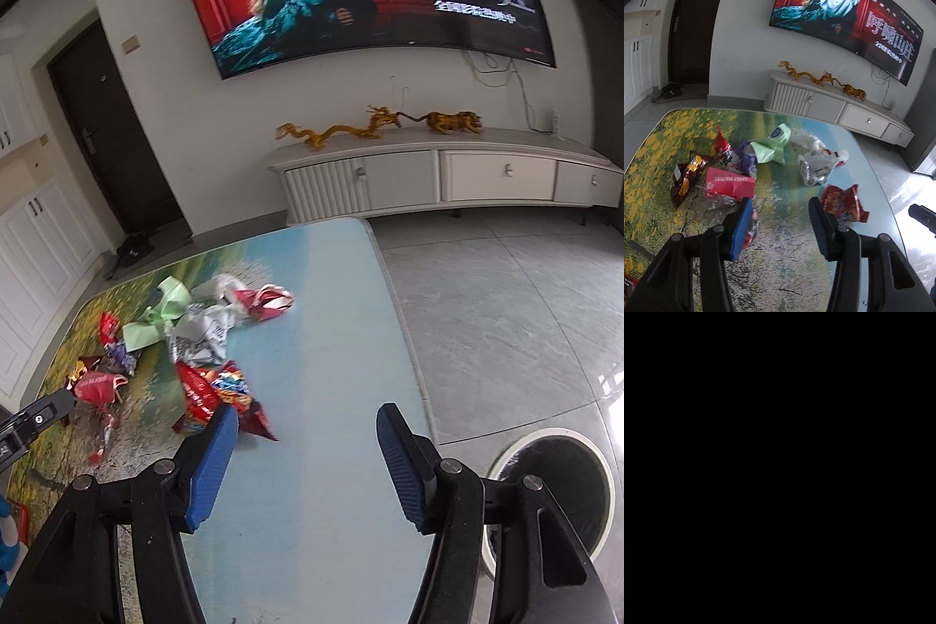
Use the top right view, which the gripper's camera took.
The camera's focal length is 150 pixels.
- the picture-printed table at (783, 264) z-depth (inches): 6.0
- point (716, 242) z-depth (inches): 2.4
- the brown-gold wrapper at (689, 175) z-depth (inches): 7.4
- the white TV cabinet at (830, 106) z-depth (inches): 43.7
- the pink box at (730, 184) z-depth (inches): 7.6
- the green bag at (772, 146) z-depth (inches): 10.4
